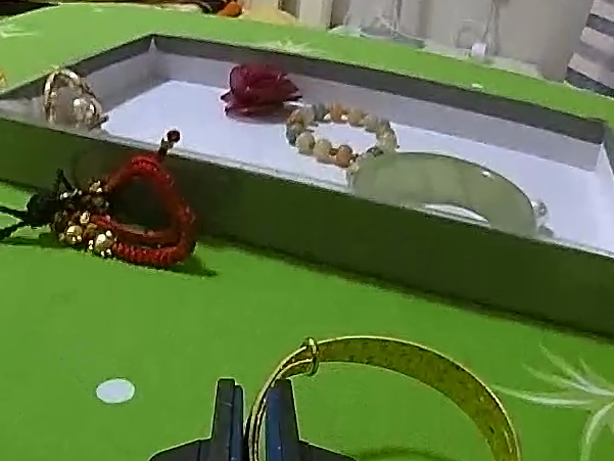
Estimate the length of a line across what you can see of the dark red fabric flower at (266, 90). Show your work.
Actual size ≈ 3.9 cm
Endpoints: (229, 90), (298, 90)
Apparent size = 298 − 229 = 69 px
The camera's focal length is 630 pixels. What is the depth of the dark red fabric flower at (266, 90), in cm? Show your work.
Depth = focal length × actual size / apparent size = 630 × 3.9 / 69 = 35.6 cm
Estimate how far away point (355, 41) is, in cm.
57.8
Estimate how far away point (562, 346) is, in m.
0.20
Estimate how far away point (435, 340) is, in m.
0.20
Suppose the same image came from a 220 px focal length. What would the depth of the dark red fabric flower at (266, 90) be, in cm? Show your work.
Depth = focal length × actual size / apparent size = 220 × 3.9 / 69 = 12.4 cm
